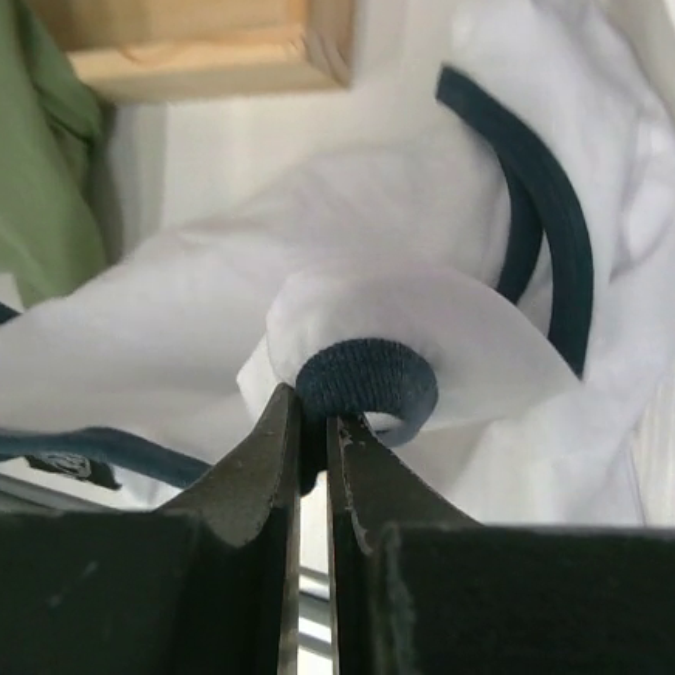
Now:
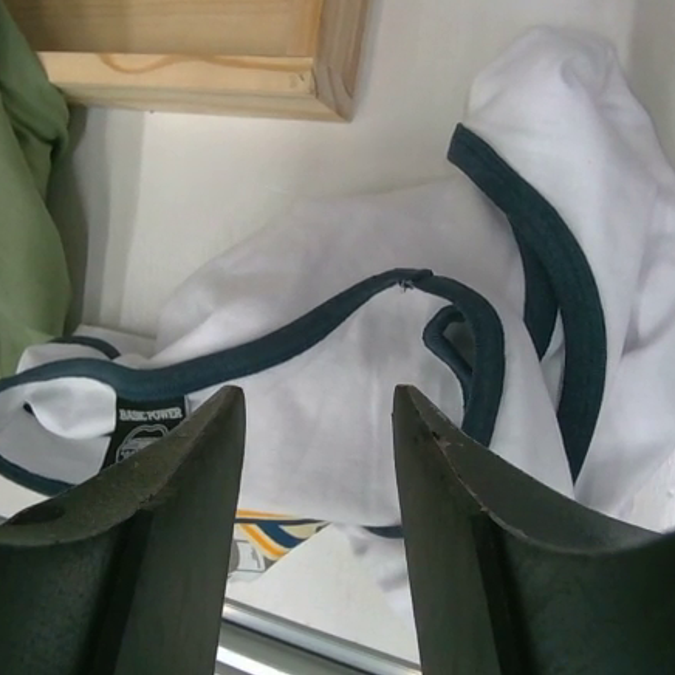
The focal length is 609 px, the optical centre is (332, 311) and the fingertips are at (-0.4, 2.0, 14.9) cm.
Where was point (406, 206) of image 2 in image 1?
[399, 150]
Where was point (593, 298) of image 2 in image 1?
[576, 214]
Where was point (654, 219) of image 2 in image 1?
[638, 139]
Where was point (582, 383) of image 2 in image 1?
[572, 300]
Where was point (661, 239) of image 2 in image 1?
[648, 159]
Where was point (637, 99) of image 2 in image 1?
[615, 29]
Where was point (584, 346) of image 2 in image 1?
[570, 263]
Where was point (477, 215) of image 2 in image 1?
[465, 150]
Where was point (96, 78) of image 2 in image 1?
[119, 73]
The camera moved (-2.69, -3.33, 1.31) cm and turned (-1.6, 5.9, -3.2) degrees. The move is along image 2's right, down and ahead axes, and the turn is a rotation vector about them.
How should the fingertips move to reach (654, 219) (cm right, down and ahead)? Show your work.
Same point in image 1: (638, 139)
Lens distortion: small
With the camera's turn undone = (638, 139) rotated by (1.6, -5.9, 3.2) degrees = (574, 144)
Shift in x = 574 - 654 = -80 px
Pixels from centre = 574 - 332 = 242 px
Depth = (focal length · move right - pixels from centre · move ahead) / shift = (609 · (-2.69) - 242 · 1.31) / (-80) = (-1638.21 - 317.02) / (-80) = -1955.23 / (-80) = 24.4 cm
Right of the camera ≈ 13.0 cm
Down from the camera ≈ -3.8 cm
Offset = (right, down, depth) - fingertips = (13.0, -3.8, 24.4) - (-0.4, 2.0, 14.9) = (13.4, -5.8, 9.5) cm
Would the fingertips close on that exact spot? no
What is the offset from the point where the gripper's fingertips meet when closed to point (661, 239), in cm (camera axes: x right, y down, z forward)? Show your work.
Same point in image 1: (648, 159)
Lens distortion: small
With the camera's turn undone = (648, 159) rotated by (1.6, -5.9, 3.2) degrees = (582, 164)
Shift in x = 582 - 661 = -79 px
Pixels from centre = 582 - 332 = 250 px
Depth = (focal length · move right - pixels from centre · move ahead) / shift = (609 · (-2.69) - 250 · 1.31) / (-79) = (-1638.21 - 327.5) / (-79) = -1965.71 / (-79) = 24.9 cm
Right of the camera ≈ 13.6 cm
Down from the camera ≈ -3.0 cm
Offset = (right, down, depth) - fingertips = (13.6, -3.0, 24.9) - (-0.4, 2.0, 14.9) = (14.0, -5.0, 10.0) cm
Would the fingertips close on that exact spot? no
